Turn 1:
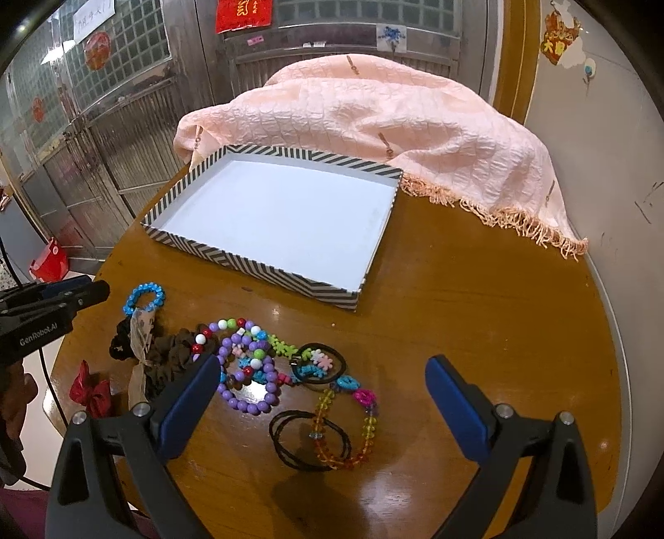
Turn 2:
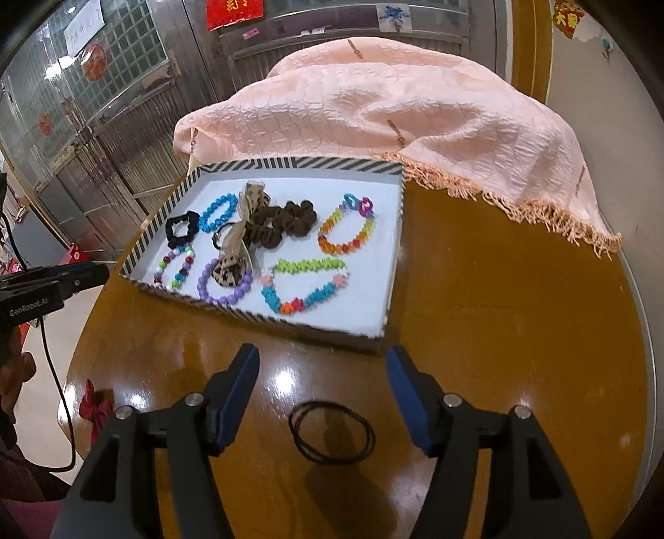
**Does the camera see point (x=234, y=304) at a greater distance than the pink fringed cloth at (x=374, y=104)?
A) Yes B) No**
B)

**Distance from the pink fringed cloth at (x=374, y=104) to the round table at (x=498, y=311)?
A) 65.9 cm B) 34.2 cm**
B)

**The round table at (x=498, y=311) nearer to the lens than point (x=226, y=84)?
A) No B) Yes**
B)

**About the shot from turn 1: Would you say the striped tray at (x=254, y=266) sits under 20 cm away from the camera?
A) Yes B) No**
B)

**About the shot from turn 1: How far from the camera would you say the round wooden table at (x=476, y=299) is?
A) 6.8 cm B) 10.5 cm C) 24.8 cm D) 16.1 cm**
C)

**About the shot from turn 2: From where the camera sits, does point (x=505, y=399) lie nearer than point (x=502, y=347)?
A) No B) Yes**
B)

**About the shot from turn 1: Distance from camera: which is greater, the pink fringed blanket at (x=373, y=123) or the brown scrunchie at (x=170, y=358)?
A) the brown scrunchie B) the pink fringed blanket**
B)

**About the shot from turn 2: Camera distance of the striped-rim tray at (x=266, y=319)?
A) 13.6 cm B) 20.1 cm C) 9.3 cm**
B)

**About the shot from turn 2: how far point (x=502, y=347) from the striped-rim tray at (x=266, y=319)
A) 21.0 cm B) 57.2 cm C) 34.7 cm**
A)

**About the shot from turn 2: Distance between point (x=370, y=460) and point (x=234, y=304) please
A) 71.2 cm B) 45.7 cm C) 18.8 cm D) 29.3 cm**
C)

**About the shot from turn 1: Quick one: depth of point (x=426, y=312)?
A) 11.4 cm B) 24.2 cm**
B)

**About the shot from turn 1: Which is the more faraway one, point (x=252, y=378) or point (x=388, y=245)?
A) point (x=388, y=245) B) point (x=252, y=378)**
A)

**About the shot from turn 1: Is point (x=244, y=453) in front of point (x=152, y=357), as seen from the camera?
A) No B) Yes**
B)

